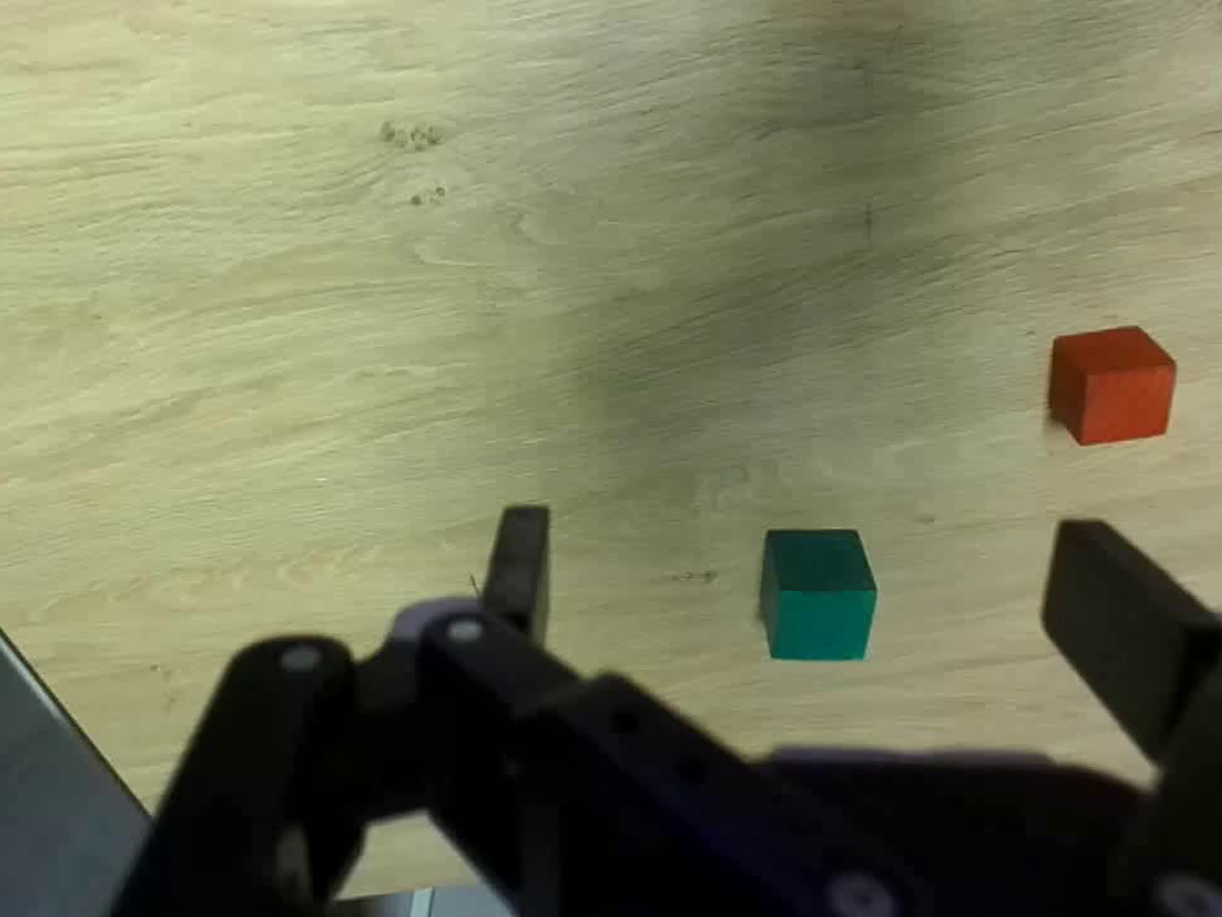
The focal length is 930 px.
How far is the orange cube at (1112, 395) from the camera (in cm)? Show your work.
Real size: about 5.4 cm
Endpoints: (1105, 330), (1118, 442)
Size in pixels = sqrt((1118 - 1105)^2 + (442 - 330)^2) = 113 px
Distance = focal length * real size / size in pixels = 930 * 5.4 / 113 = 44.4 cm
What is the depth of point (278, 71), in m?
0.379
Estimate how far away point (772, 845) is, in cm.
7.3
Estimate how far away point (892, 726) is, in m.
0.604
